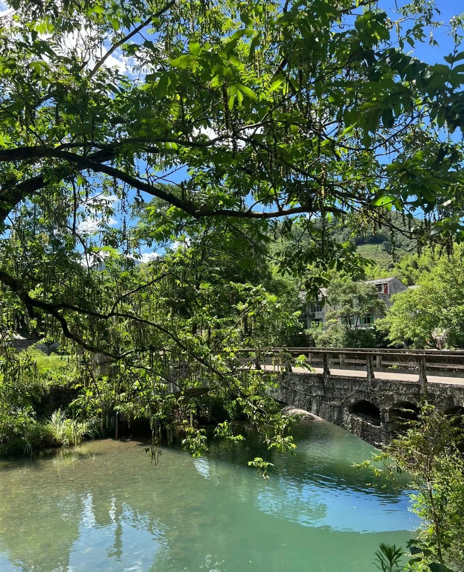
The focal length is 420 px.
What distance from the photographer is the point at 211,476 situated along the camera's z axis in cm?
1352

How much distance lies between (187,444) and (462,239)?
5.71 metres

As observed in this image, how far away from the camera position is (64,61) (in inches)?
113

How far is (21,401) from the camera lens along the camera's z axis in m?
6.71

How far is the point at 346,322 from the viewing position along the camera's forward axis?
33844 mm

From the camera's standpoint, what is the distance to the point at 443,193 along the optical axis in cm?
209

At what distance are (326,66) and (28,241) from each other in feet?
11.7

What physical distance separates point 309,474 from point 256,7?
41.8ft

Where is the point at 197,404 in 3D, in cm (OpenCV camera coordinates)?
(-61, 209, 748)

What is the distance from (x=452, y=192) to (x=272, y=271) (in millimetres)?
21202

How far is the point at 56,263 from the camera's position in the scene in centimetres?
421

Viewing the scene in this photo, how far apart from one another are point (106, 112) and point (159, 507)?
413 inches

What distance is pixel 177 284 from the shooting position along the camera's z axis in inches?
222

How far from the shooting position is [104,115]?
3.18 metres

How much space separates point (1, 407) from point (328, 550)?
700cm

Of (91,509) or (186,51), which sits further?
(91,509)

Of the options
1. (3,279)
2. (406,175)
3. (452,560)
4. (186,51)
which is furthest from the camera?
(452,560)

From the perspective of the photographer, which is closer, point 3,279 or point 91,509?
point 3,279

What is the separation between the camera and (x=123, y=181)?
3293mm

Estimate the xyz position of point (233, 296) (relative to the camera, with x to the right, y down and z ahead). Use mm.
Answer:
(34, 174, 7262)

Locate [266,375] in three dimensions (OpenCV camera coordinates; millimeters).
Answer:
(692, 1771, 8367)

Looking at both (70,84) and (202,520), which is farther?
(202,520)

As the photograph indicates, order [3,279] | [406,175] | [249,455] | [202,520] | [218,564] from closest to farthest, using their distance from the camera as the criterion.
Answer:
[406,175] → [3,279] → [218,564] → [202,520] → [249,455]
